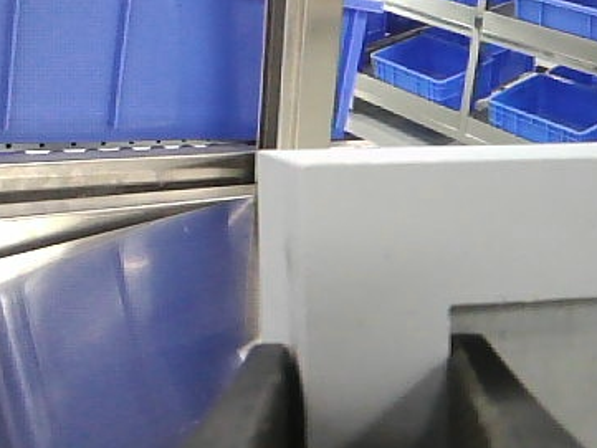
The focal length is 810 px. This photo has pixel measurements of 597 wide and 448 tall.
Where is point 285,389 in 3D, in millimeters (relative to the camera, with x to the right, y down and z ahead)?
(-2, 21, 107)

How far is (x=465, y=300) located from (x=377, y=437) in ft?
0.07

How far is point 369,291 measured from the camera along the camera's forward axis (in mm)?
114

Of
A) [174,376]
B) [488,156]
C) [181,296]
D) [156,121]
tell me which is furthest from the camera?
[156,121]

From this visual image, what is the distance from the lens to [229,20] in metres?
0.81

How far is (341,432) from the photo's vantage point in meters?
0.12

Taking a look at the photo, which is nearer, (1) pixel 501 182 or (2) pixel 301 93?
(1) pixel 501 182

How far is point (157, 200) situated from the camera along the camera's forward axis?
2.457 feet

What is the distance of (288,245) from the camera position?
117mm

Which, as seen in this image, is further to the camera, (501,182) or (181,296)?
(181,296)

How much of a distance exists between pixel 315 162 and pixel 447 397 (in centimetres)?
3.8

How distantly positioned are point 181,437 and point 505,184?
391 mm

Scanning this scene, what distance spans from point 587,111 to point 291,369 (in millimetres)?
2981

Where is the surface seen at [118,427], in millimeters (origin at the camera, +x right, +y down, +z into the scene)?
(-100, 114, 477)

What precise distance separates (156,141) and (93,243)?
16.9cm

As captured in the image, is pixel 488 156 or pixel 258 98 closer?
pixel 488 156

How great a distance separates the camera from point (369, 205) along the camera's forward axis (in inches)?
4.44

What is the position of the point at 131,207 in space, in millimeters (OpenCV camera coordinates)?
(-145, -15, 731)

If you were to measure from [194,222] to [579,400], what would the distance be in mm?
613

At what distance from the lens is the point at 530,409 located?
0.10 m

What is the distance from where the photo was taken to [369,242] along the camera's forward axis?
0.11 m

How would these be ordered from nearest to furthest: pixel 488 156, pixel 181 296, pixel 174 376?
1. pixel 488 156
2. pixel 174 376
3. pixel 181 296

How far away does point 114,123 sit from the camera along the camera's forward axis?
785 millimetres
